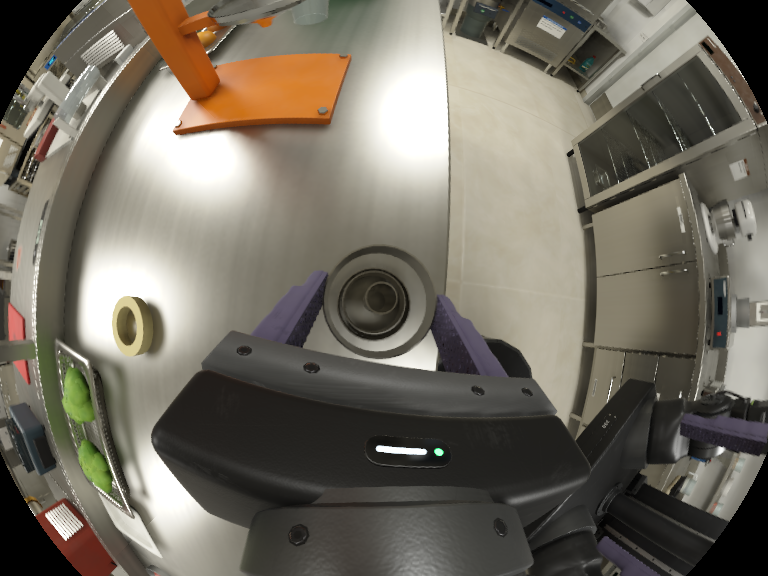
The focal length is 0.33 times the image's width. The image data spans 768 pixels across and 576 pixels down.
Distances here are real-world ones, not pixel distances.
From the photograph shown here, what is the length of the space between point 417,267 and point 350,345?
0.08 meters

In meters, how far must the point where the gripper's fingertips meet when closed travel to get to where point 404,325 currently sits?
0.09

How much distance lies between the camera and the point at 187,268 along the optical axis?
0.24 meters

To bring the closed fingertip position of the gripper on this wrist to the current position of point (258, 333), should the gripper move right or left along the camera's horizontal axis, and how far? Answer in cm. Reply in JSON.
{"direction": "left", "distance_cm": 4.6}

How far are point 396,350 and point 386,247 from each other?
0.250ft

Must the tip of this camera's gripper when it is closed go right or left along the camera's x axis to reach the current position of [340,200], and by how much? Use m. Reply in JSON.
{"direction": "left", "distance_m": 0.045}

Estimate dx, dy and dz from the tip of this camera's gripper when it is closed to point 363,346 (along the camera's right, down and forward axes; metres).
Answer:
(-0.018, 0.053, 0.069)

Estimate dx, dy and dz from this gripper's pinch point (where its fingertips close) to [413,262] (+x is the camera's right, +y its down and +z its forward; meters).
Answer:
(0.025, -0.026, 0.000)

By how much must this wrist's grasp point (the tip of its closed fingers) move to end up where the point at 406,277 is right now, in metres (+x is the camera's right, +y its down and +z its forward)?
(0.027, -0.018, 0.080)

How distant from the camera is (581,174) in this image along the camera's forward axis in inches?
48.71

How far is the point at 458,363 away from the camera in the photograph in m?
0.12

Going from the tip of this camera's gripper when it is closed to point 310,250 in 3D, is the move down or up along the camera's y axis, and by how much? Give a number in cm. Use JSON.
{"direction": "up", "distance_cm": 4.7}

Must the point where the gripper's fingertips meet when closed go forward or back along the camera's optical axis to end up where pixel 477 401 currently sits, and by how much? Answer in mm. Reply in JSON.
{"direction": "back", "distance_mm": 120}

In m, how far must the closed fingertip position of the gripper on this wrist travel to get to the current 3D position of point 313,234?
0.12

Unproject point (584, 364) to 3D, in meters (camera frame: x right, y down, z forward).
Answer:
(1.366, 0.521, 1.277)

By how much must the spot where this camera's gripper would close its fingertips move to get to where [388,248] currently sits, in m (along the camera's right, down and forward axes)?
(0.006, -0.036, -0.006)

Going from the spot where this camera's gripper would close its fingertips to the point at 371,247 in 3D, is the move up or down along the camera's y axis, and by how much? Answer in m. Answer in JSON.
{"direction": "up", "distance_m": 0.036}

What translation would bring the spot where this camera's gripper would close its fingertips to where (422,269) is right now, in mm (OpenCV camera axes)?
(31, -21, -4)

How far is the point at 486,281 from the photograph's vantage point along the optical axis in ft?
4.04

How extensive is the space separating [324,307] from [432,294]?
0.255ft
